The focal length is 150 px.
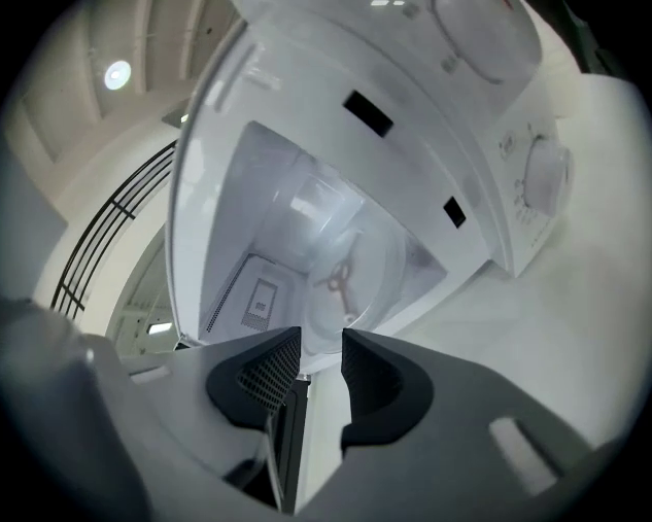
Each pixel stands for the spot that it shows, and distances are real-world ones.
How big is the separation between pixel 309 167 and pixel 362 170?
29.4 cm

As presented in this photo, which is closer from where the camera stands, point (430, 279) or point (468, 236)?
point (468, 236)

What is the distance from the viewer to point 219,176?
0.06m

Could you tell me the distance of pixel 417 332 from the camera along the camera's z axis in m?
0.17

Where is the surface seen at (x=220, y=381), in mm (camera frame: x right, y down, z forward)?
(-41, 47, 45)

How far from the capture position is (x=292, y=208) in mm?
362

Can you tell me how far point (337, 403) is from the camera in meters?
0.21

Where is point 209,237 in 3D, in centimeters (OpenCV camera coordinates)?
(-7.3, -1.5, 8.4)

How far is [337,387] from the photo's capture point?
225 millimetres

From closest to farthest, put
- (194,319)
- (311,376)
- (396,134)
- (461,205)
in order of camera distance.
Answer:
(396,134)
(461,205)
(194,319)
(311,376)

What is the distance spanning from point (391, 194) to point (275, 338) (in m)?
0.11

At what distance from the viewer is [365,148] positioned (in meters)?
0.06

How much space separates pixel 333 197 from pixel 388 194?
30.0 centimetres

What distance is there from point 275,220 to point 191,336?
0.974ft

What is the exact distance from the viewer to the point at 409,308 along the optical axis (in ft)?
0.50

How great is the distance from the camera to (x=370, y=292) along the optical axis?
0.696ft
